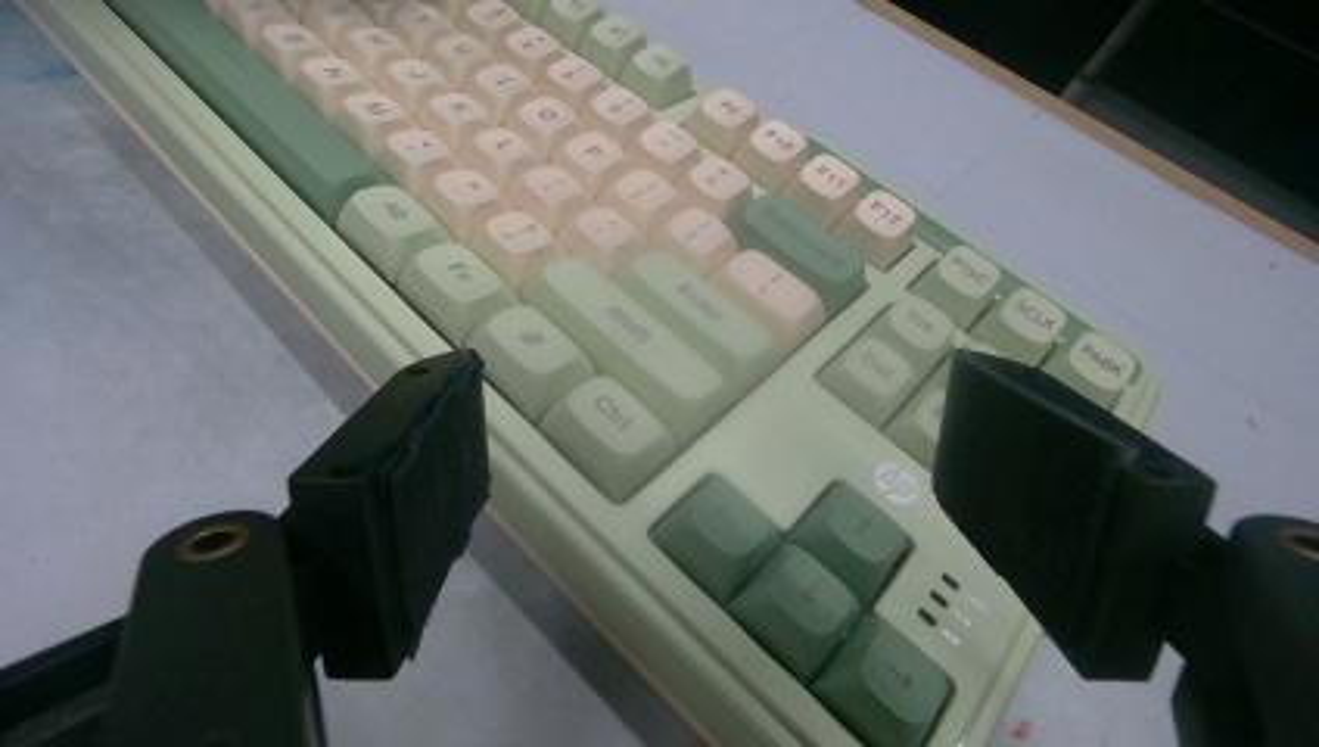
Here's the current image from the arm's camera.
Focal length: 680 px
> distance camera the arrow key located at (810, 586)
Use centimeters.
Close to 11.7 centimeters.
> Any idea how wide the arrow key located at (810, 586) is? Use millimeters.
17 millimeters, roughly.
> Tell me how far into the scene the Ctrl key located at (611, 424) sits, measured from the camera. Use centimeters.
It's roughly 13.0 centimeters from the lens.
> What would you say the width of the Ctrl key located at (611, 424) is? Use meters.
0.022 meters, roughly.
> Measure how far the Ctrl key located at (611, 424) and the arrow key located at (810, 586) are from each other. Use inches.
roughly 1.8 inches
